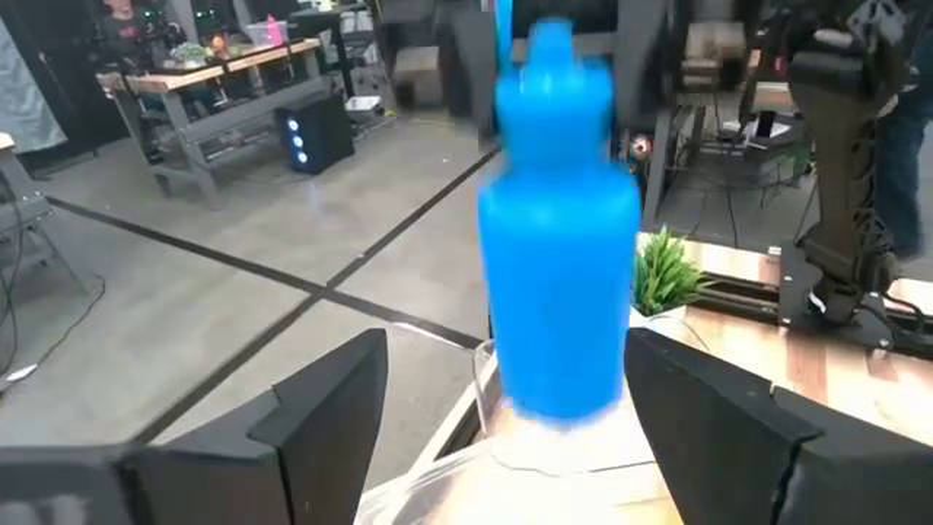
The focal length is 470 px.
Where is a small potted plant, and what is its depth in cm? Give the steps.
Pixel: (672, 283)
Edge pixels: (638, 311), (684, 254)
Size in the image = √((684 − 638)² + (311 − 254)²) = 73 px
Actual size ≈ 9.1 cm
Distance = focal length × actual size ÷ size in the image = 470 × 9.1 ÷ 73 = 58.6 cm
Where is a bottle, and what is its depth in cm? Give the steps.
Pixel: (561, 203)
Edge pixels: (480, 222), (639, 222)
Size in the image = 639 − 480 = 159 px
Actual size ≈ 6.6 cm
Distance = focal length × actual size ÷ size in the image = 470 × 6.6 ÷ 159 = 19.5 cm
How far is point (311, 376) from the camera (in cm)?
7.9
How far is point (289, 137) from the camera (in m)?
3.439
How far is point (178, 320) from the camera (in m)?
2.190
